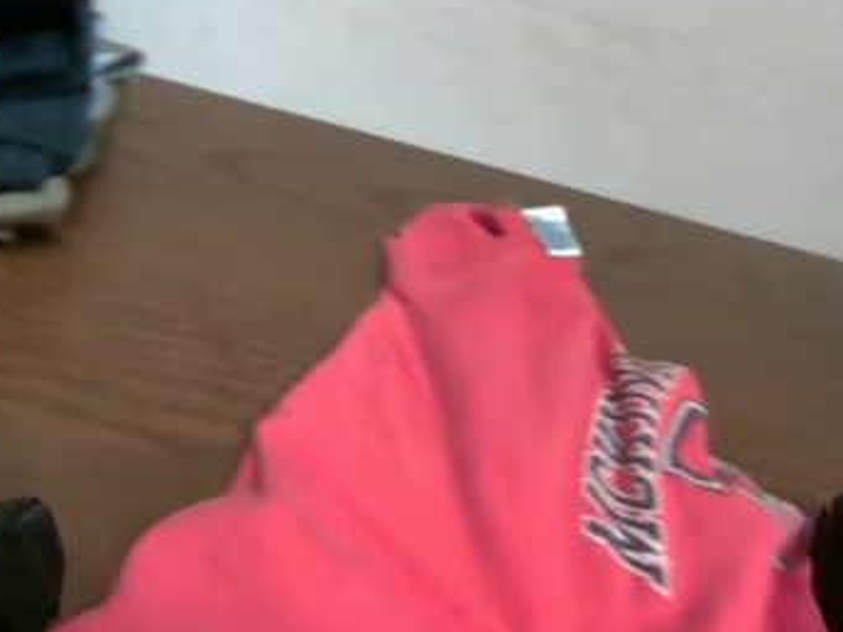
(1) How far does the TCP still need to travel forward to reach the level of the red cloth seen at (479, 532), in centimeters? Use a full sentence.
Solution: The approach depth from the fingertips to the red cloth seen at (479, 532) is about 16.9 centimeters.
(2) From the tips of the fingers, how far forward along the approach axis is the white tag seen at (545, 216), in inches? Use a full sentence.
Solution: For the fingertips to be even with the white tag seen at (545, 216), the arm must advance 16.4 inches.
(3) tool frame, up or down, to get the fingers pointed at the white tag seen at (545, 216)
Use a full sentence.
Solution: To aim directly at the white tag seen at (545, 216), the end effector must shift, in its own frame, down.
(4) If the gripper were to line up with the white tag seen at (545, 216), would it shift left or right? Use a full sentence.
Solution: In this image, the white tag seen at (545, 216) sits on the gripper's right.
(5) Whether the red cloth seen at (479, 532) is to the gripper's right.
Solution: Yep
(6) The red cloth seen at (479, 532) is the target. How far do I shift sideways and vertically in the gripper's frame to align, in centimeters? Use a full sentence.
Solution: The sideways and vertical offset from the gripper's axis to the red cloth seen at (479, 532) is 1.6 centimeters right and 17.2 centimeters down.
